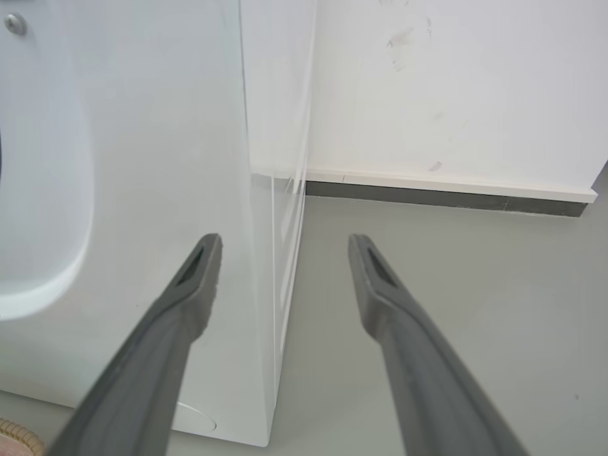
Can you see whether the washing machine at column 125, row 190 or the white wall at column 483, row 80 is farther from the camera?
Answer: The white wall
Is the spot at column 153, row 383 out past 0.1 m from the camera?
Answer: No
